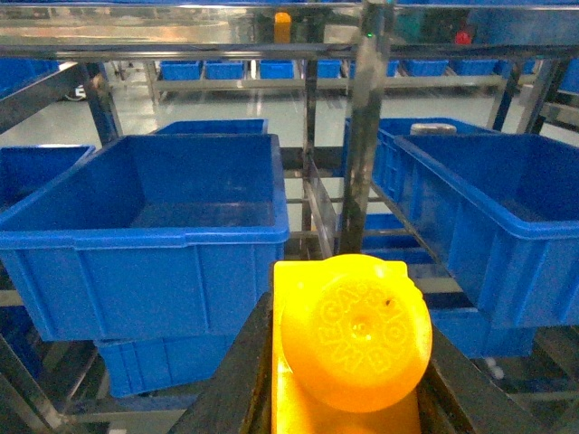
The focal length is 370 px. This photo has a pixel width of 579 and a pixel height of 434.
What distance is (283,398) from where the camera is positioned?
0.233ft

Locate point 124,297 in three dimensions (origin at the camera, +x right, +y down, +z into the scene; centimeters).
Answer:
(-21.6, 9.2, 45.5)

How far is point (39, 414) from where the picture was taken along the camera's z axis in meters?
0.814

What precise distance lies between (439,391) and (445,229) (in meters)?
0.626

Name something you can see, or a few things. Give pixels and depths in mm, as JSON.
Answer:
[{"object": "yellow block", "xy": [351, 348], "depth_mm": 66}]

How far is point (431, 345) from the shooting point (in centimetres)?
6.6

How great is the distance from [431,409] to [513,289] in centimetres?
49.1

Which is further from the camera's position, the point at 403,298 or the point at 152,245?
the point at 152,245

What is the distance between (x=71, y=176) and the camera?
0.591 m

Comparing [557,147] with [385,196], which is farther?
[385,196]

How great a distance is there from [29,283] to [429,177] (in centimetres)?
65.2

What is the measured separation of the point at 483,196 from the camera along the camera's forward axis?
51.0cm

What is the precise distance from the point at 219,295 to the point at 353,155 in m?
0.259

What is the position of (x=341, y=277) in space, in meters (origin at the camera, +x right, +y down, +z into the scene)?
(0.008, 0.010, 0.070)

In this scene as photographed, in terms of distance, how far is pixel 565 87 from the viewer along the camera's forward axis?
47.08 inches

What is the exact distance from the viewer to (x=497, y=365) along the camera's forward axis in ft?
3.203

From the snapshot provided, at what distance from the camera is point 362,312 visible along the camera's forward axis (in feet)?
0.222

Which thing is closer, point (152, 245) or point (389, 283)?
point (389, 283)
